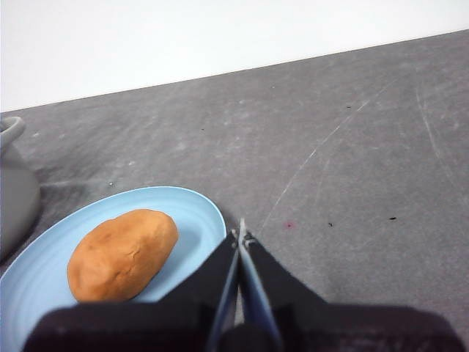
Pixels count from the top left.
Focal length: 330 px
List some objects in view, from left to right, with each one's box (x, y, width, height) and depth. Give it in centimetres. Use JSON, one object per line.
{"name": "light blue plate", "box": [0, 186, 226, 166], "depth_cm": 29.9}
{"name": "gray pot", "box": [0, 117, 40, 143], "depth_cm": 34.8}

